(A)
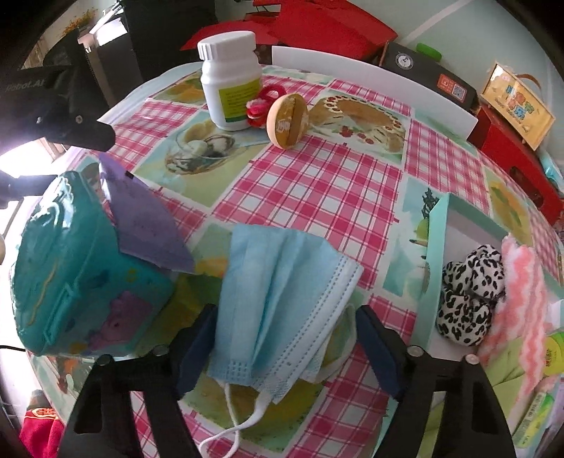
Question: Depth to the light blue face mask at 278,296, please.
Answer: 10.4 centimetres

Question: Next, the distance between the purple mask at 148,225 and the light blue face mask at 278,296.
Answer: 7.6 centimetres

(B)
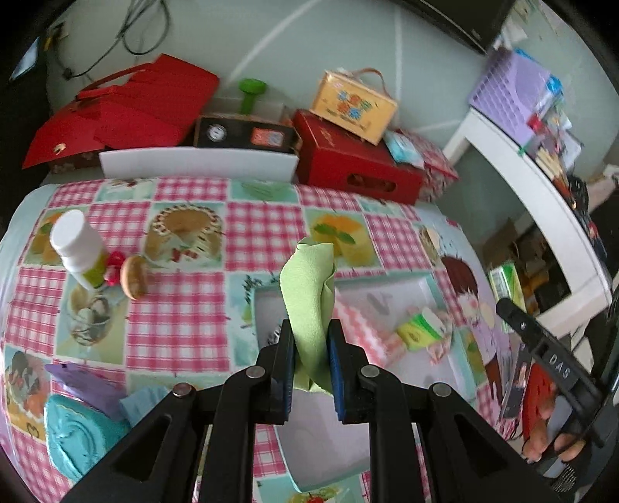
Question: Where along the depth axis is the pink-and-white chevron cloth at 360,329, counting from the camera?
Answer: 24.3 centimetres

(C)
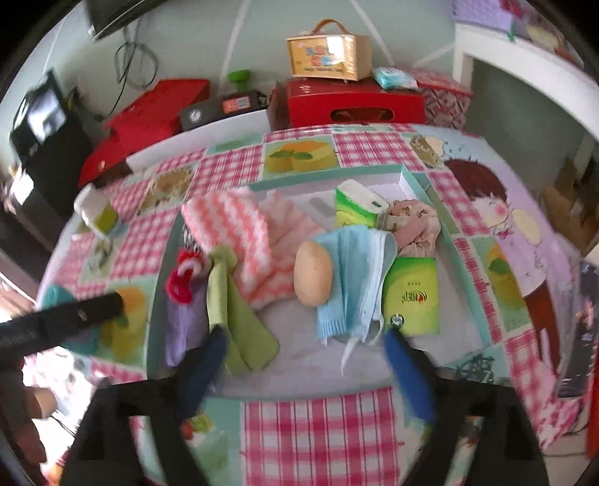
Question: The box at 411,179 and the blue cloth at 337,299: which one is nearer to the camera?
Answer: The blue cloth

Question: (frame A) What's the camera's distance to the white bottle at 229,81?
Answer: 14.1 centimetres

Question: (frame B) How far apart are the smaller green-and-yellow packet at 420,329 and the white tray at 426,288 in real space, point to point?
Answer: 12.5 centimetres

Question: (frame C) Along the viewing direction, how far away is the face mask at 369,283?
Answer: 16.9 centimetres

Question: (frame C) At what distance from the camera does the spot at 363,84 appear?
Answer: 43.9 centimetres

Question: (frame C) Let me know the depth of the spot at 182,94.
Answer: 44.2 centimetres

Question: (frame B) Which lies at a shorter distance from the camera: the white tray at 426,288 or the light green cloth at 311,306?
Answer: The light green cloth

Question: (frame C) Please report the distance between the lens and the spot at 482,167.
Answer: 27.4 centimetres

